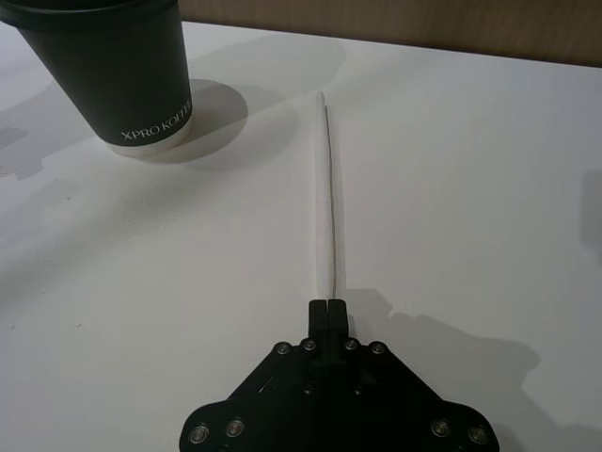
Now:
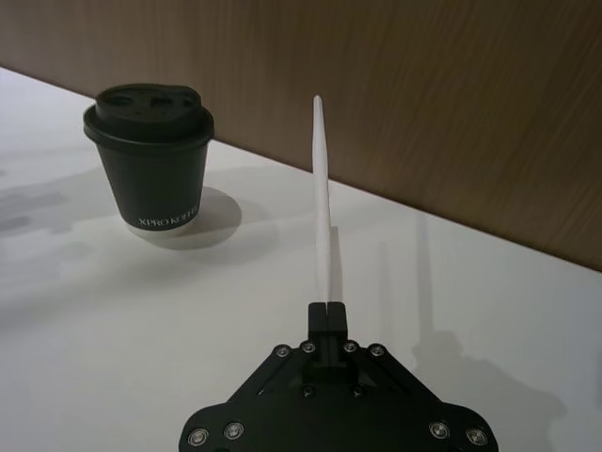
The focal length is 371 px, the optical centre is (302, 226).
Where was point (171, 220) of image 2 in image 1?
[163, 126]
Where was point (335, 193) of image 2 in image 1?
[350, 54]
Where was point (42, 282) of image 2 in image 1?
[29, 236]
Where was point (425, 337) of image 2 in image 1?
[510, 204]
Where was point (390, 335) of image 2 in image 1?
[468, 210]
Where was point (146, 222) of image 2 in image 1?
[131, 135]
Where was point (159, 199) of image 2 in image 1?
[137, 98]
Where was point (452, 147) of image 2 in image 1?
out of view
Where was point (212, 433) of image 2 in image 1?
on the gripper
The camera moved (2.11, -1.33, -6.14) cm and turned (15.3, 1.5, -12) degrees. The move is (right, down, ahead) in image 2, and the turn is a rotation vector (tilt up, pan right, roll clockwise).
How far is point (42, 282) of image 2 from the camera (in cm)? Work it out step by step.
In image 1: (29, 236)
Lens distortion: small
With the camera's turn undone = (29, 236) rotated by (-15.3, -1.5, 12) degrees = (1, 277)
Shift in x = 1 - 42 = -41 px
Pixels from centre = 1 - 302 = -301 px
Depth = (focal length * move right - pixels from centre * move ahead) / shift = (371 * 2.11 - (-301) * (-6.14)) / (-41) = (782.81 - 1848.14) / (-41) = -1065.33 / (-41) = 26.0 cm
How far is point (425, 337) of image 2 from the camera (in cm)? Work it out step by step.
In image 1: (510, 204)
Lens distortion: small
With the camera's turn undone = (510, 204) rotated by (-15.3, -1.5, 12) degrees = (494, 347)
Shift in x = 494 - 425 = 69 px
Pixels from centre = 494 - 302 = 192 px
Depth = (focal length * move right - pixels from centre * move ahead) / shift = (371 * 2.11 - 192 * (-6.14)) / 69 = (782.81 - (-1178.88)) / 69 = 1961.69 / 69 = 28.4 cm
